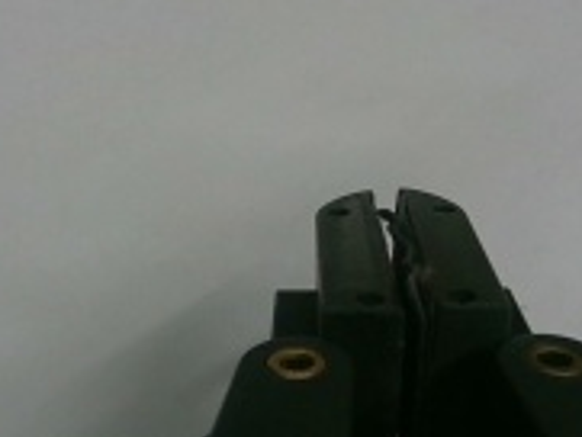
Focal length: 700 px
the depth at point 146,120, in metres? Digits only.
0.176

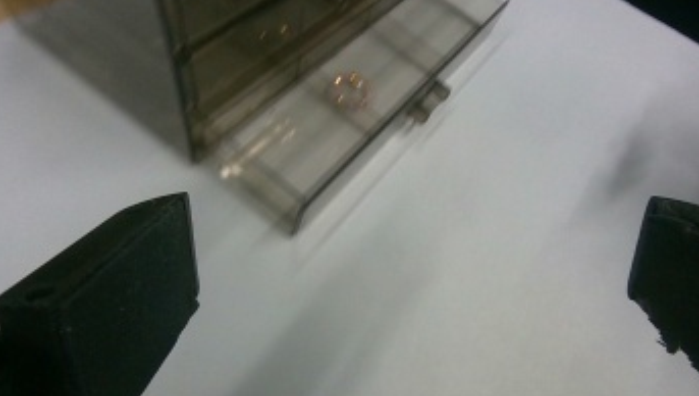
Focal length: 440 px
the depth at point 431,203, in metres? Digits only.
0.242

